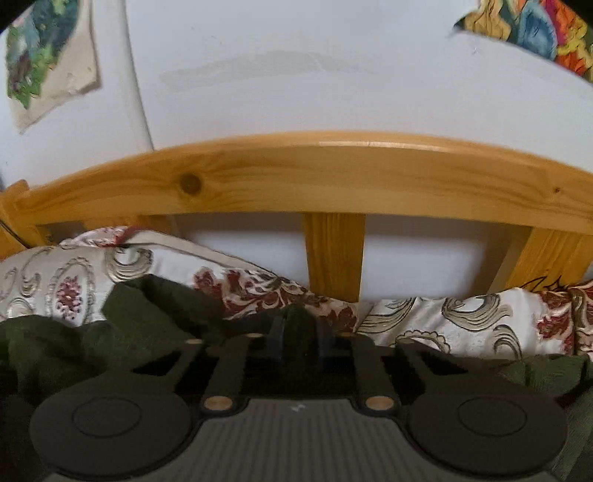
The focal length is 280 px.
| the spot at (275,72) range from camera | 0.206 m |
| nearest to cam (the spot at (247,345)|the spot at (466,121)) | the spot at (247,345) |
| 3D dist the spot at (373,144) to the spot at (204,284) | 0.185 m |
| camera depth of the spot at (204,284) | 0.245 m |
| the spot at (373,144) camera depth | 0.171 m |
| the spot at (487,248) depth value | 0.236 m |
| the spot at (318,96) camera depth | 0.217 m |
